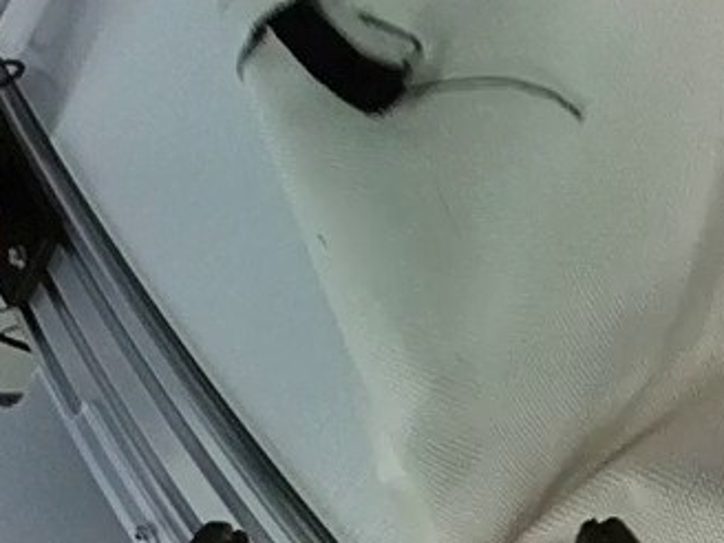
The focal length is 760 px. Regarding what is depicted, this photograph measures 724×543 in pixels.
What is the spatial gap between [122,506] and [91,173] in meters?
0.203

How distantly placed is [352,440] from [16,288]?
25.9 centimetres

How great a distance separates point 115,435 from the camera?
0.400m

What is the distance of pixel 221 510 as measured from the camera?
349mm

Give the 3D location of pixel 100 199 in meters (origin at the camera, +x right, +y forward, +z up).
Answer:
(-0.161, 0.447, 0.041)

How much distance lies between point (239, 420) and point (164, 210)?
126 millimetres

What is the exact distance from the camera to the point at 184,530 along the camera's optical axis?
0.362m

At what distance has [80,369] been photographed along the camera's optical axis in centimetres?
42.3

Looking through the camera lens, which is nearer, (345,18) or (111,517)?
(345,18)

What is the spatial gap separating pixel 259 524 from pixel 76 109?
0.299 meters

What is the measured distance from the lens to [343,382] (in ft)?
1.088

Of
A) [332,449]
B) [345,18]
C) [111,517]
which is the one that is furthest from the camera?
[111,517]

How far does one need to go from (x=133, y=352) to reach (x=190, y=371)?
0.044 meters

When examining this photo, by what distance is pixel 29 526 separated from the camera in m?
0.447

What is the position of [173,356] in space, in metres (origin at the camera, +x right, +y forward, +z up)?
(-0.098, 0.388, -0.045)

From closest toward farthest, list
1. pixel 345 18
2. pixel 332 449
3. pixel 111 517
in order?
pixel 345 18 → pixel 332 449 → pixel 111 517

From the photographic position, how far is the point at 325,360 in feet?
1.109

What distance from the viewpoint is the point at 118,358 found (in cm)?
40.3

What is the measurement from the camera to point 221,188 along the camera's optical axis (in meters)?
0.385

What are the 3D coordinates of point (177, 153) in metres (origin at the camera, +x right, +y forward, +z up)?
(-0.102, 0.409, 0.064)

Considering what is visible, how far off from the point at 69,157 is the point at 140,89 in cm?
7.7
